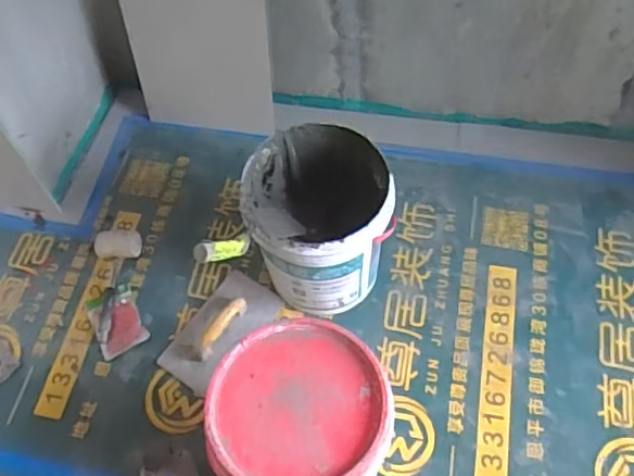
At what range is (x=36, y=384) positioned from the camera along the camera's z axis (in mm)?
1454

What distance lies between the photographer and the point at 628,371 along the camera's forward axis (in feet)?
4.503

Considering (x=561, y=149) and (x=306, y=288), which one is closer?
(x=306, y=288)

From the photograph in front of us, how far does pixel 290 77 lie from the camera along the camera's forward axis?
173.3 centimetres

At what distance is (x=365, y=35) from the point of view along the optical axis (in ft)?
5.099

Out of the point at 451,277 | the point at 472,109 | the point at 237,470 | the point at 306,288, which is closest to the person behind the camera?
the point at 237,470

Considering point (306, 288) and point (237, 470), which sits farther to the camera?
point (306, 288)

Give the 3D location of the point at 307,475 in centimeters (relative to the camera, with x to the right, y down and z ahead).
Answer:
(-1.5, 37.5, 98.4)

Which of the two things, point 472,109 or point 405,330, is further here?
point 472,109

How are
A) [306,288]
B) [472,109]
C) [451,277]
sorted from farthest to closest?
[472,109]
[451,277]
[306,288]

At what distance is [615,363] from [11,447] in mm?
1350

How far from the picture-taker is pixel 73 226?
1.701 m

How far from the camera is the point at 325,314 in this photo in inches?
58.82

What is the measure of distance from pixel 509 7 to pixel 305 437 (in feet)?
3.390

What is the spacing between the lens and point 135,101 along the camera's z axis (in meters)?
1.879

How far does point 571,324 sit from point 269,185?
2.481ft

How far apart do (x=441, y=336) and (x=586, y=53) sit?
73.7 cm

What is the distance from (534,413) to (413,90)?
0.871 m

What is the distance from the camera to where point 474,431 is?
1335 mm

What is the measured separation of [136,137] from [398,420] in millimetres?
1102

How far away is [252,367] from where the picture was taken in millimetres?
1099

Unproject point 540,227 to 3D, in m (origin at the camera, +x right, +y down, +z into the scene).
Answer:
(0.557, -0.026, 1.556)

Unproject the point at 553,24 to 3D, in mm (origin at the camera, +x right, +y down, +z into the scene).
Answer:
(539, -487, 1421)
